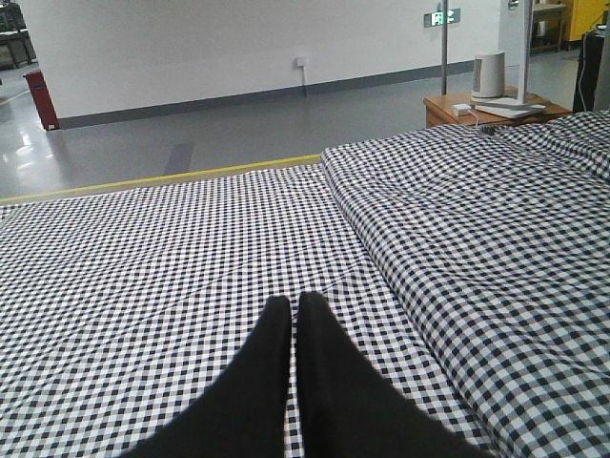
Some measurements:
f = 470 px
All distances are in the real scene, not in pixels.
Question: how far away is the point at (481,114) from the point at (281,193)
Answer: 0.92 metres

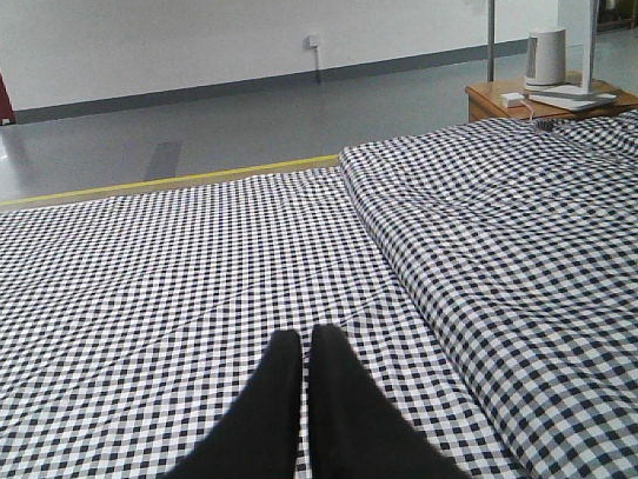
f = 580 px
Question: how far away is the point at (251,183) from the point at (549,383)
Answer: 1.00 metres

